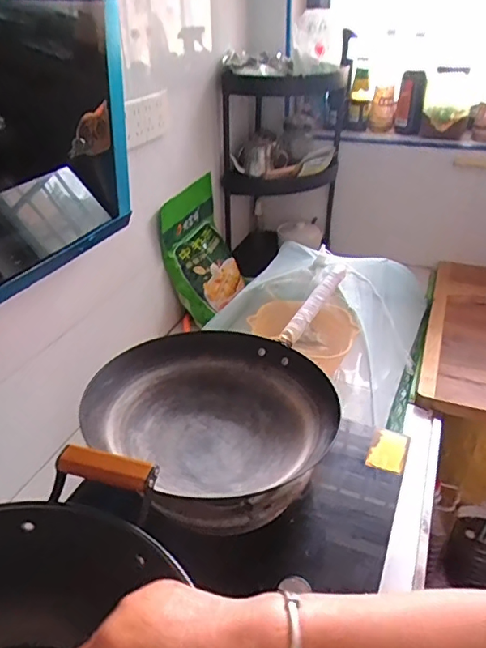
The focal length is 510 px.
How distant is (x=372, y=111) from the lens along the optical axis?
4.337 ft

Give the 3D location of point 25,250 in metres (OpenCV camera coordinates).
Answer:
(-0.969, -0.327, 2.261)

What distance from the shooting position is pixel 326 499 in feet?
2.165

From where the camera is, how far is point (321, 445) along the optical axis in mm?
591

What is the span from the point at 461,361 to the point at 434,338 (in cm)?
9.4

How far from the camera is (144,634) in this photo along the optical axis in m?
0.284

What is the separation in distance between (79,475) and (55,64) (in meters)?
1.428

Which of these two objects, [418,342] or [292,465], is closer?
[292,465]

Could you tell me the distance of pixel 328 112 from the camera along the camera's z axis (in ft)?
4.392

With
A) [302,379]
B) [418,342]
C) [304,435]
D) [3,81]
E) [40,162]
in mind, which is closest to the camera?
[304,435]

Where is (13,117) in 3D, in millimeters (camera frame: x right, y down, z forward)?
(-746, -670, 1648)

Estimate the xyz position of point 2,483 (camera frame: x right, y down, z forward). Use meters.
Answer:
(-0.390, 0.259, 0.821)

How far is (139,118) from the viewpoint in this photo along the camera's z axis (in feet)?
2.968

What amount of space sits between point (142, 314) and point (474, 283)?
2.715ft

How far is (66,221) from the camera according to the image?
1984mm

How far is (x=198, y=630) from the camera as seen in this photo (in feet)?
0.939

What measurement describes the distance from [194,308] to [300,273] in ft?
0.991

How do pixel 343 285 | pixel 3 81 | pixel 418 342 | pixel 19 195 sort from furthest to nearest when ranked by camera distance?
pixel 19 195 → pixel 3 81 → pixel 418 342 → pixel 343 285

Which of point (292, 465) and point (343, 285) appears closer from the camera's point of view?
point (292, 465)

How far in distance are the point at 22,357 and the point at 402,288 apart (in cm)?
79.3

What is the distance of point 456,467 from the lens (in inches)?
53.78

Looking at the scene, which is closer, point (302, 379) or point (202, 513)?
point (202, 513)

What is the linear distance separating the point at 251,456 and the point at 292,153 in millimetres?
983
